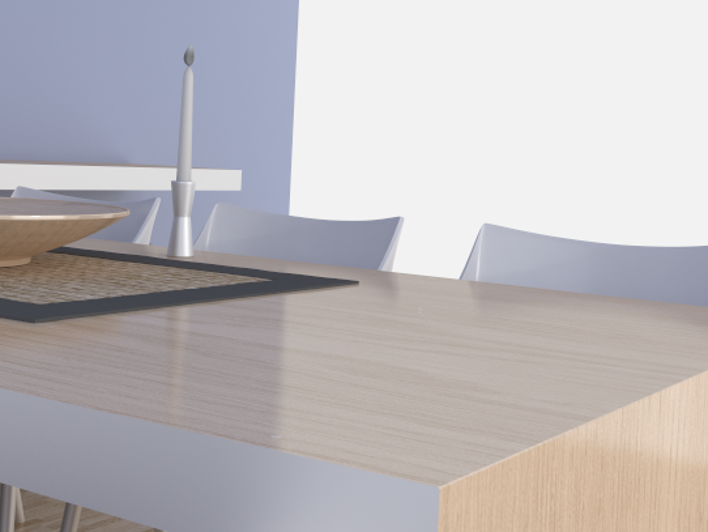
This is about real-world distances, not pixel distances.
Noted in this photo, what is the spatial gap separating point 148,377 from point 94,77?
2804 mm

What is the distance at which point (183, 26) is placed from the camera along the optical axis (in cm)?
386

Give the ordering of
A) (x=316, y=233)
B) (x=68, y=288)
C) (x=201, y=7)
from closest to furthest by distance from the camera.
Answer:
(x=68, y=288) < (x=316, y=233) < (x=201, y=7)

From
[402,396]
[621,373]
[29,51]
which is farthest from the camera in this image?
[29,51]

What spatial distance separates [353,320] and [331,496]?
1.92ft

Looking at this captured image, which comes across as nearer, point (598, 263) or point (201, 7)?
point (598, 263)

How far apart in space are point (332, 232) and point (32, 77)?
151 centimetres

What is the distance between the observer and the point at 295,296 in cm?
145

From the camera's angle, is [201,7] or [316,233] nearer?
[316,233]

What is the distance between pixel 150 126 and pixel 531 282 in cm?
210

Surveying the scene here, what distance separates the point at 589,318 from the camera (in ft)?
4.51

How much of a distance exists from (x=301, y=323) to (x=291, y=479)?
0.53m

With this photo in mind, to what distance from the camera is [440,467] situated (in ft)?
2.23

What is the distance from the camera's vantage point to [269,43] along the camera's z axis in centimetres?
426

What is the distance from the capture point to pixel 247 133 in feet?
13.8

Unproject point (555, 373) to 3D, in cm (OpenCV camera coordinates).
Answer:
(17, 9, 100)

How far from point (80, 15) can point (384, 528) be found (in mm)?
3072

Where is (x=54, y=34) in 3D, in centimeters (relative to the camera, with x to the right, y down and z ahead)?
(-89, -69, 339)

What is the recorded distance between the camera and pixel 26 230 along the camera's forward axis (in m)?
1.47

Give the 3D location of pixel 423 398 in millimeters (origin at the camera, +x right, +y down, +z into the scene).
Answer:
(52, 97, 870)

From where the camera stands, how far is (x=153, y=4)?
12.2ft

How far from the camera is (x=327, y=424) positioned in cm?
77

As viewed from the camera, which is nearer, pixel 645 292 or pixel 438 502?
pixel 438 502
